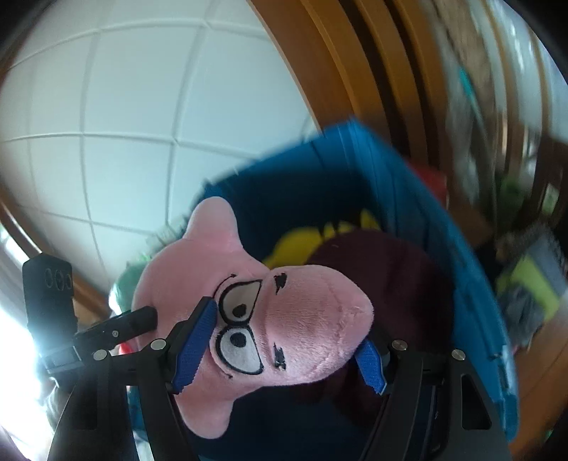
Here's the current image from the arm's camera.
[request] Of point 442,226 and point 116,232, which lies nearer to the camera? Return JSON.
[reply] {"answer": "point 442,226"}
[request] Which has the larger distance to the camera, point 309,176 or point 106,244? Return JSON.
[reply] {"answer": "point 106,244"}
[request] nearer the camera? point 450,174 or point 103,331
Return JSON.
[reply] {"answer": "point 103,331"}
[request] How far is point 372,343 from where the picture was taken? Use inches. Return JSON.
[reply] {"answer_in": 3.1}
